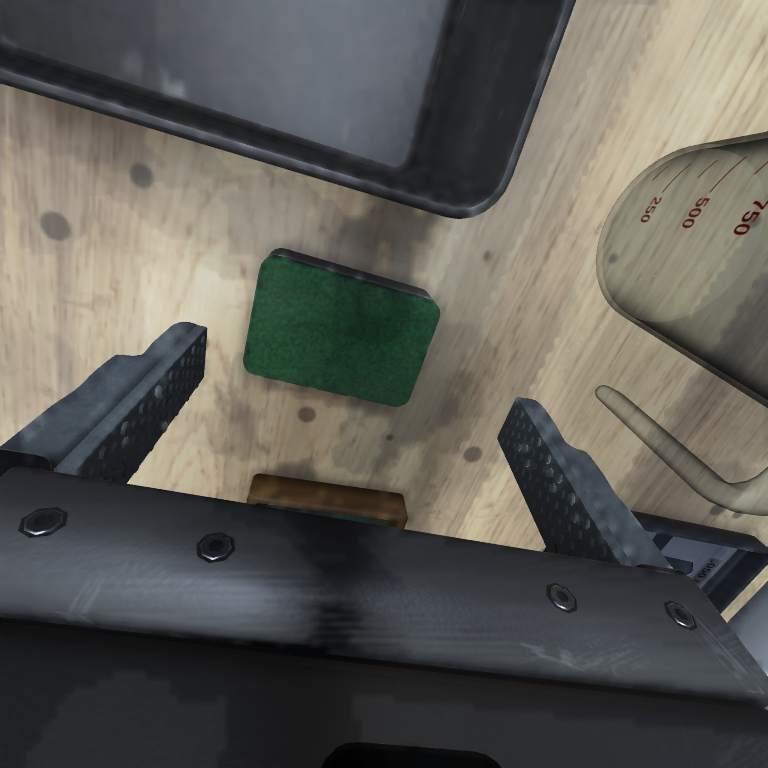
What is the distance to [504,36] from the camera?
125 mm

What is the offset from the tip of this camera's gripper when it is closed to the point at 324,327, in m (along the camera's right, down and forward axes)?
(-0.024, -0.030, 0.066)

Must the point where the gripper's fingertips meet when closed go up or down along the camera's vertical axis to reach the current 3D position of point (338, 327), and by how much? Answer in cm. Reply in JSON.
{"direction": "up", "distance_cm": 3.0}

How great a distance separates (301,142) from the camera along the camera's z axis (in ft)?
0.672

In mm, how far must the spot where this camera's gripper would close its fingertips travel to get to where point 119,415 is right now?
79

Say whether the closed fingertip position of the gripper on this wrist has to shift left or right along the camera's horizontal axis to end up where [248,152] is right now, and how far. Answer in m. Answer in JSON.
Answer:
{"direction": "left", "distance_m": 0.026}

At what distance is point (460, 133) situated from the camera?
0.149 metres

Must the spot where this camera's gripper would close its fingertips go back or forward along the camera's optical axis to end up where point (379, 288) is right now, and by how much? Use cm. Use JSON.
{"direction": "forward", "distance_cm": 6.1}

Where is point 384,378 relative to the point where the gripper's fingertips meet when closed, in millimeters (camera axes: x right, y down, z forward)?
(7, -4, 83)

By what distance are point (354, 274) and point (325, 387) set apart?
2.49 inches

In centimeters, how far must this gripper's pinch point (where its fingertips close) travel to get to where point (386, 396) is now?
8.8

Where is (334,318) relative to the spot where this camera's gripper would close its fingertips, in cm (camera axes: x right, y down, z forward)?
(-1.9, -3.5, 6.5)

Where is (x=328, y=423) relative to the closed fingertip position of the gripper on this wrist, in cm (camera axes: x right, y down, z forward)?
(-3.0, 2.5, 12.9)

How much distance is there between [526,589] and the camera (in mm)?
63

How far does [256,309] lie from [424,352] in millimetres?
91

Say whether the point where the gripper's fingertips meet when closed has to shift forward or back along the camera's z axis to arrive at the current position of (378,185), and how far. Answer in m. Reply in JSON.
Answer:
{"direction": "back", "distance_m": 0.043}

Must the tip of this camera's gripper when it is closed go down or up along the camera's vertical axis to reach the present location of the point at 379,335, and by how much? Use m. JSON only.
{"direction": "up", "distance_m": 0.027}

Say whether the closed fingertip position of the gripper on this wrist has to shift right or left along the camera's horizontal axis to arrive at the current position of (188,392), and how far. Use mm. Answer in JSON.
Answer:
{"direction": "left", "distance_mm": 55}

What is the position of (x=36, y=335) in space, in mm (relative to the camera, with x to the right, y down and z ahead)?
(-196, -27, 238)

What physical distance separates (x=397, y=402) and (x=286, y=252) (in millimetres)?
101
